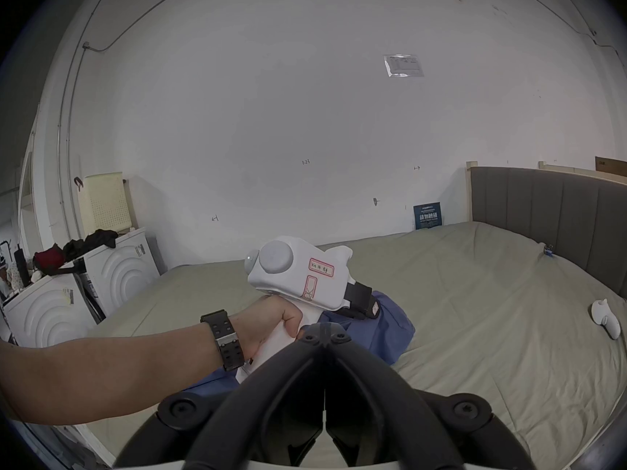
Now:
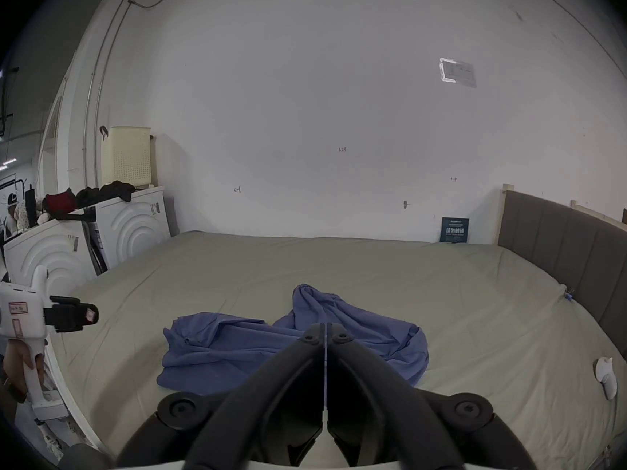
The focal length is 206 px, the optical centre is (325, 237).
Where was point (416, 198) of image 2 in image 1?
[384, 194]
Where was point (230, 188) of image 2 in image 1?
[208, 217]
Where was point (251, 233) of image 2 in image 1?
[235, 257]
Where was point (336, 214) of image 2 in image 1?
[312, 224]
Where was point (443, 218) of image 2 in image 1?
[415, 207]
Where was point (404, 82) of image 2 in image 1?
[353, 86]
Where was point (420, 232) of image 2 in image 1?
[395, 225]
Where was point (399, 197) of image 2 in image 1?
[368, 196]
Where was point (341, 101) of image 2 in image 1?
[297, 116]
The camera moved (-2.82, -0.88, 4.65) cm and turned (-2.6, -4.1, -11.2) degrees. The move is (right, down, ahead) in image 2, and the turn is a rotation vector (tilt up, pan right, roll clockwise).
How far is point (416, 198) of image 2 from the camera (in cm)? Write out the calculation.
In image 1: (384, 194)
Lens distortion: too large to triangulate
Estimated depth ≈ 101.9 cm
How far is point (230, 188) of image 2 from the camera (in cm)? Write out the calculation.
In image 1: (208, 217)
Lens distortion: too large to triangulate
Estimated depth ≈ 117.4 cm
